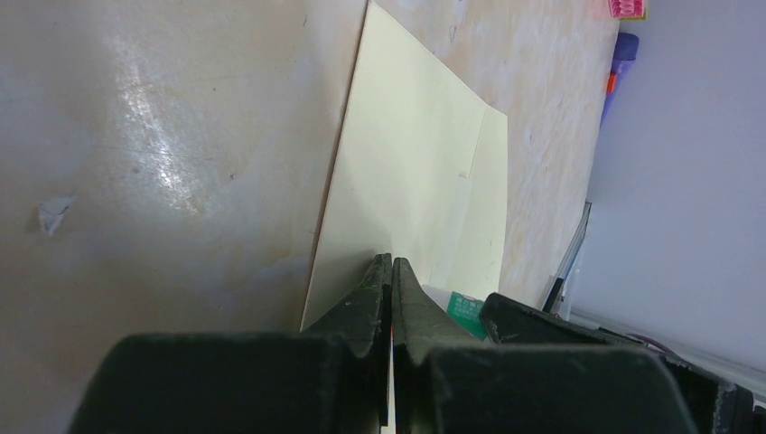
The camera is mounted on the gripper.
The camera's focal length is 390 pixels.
**Question:** Find the depth of the small paper scrap.
**Answer:** roughly 0.064 m

**Question:** Is the small paper scrap positioned to the left or right of the gripper in this frame?
**Answer:** left

